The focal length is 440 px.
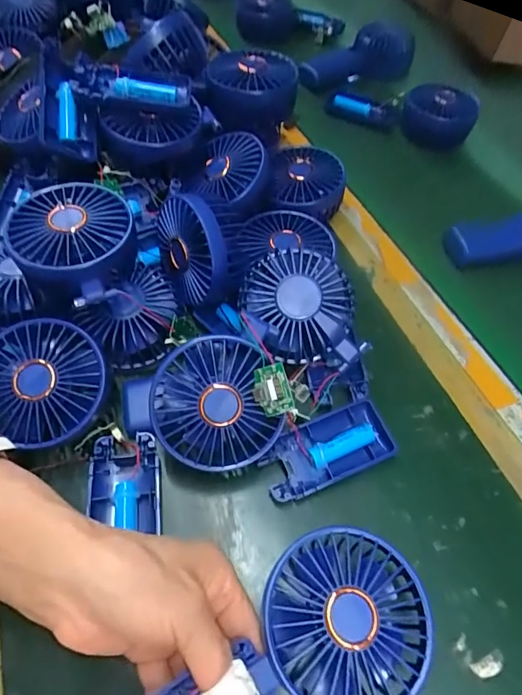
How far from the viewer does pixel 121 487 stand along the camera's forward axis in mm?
285

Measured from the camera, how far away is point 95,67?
1.220 feet

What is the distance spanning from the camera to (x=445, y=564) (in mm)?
279

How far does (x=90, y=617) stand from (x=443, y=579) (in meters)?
0.206

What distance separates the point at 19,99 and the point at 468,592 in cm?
52.2

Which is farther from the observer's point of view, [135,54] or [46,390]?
[135,54]

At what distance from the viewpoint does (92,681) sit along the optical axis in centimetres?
24.3

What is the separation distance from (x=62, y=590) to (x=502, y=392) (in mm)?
326

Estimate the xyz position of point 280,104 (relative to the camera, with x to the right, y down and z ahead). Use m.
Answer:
(0.019, -0.239, 0.431)

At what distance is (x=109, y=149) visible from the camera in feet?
1.272

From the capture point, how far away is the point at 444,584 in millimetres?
273

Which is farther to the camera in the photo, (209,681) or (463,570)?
(463,570)

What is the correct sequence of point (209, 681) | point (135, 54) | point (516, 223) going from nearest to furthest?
point (209, 681), point (135, 54), point (516, 223)

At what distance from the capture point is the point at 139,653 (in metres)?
0.232

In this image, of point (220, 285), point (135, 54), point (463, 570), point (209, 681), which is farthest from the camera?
point (135, 54)

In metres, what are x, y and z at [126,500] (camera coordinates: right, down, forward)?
(-0.088, 0.100, 0.290)

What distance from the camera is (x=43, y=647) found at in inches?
9.85

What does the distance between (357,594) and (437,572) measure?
0.266 ft

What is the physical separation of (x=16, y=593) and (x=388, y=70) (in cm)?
75.6

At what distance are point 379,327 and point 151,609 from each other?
10.91 inches

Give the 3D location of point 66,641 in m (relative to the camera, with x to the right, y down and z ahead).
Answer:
(-0.092, 0.139, 0.209)

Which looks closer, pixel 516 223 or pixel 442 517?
pixel 442 517

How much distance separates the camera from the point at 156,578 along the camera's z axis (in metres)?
0.202
